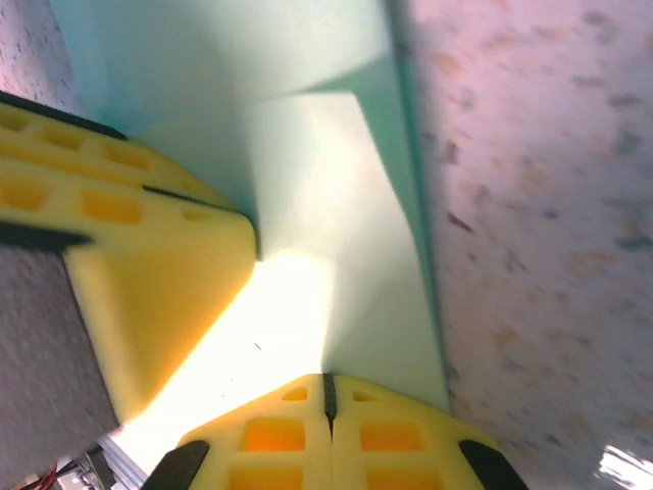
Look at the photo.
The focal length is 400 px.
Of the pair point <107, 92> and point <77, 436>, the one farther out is point <107, 92>.
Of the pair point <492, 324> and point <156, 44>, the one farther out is point <156, 44>.
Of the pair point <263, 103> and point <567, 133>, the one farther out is point <263, 103>.
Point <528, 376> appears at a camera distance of 2.4 inches.
